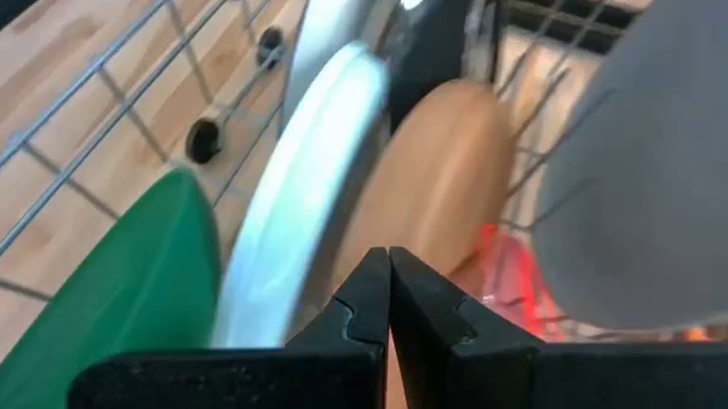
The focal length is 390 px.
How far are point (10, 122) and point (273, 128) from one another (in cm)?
26.1

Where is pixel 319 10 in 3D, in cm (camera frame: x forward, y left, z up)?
(16.8, 1.9, 8.4)

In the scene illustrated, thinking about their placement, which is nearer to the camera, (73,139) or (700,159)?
(700,159)

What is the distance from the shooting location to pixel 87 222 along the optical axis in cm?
34.3

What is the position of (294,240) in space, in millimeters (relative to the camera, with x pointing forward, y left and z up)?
(121, 21, -11)

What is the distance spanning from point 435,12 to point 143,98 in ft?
1.120

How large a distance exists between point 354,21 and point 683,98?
0.625 feet

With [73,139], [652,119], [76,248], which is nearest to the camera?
[652,119]

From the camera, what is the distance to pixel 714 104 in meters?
0.197

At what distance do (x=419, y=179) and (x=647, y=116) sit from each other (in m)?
0.201

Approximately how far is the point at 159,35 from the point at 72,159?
177 mm

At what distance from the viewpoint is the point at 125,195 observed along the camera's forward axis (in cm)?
35.6

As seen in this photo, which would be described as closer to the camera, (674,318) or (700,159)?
(674,318)

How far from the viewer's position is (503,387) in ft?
0.137

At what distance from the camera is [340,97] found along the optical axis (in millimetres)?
137

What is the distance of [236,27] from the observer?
18.17 inches

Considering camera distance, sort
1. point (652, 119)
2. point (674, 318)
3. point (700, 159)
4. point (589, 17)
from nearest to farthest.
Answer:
1. point (674, 318)
2. point (700, 159)
3. point (652, 119)
4. point (589, 17)

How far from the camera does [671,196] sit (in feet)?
0.634

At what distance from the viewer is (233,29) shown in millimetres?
460

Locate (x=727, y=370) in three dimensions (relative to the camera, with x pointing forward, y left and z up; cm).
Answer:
(3.5, -3.2, -1.5)

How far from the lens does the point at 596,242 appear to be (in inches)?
9.19

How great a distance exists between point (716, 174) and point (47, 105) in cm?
53.8

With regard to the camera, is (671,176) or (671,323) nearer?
(671,323)
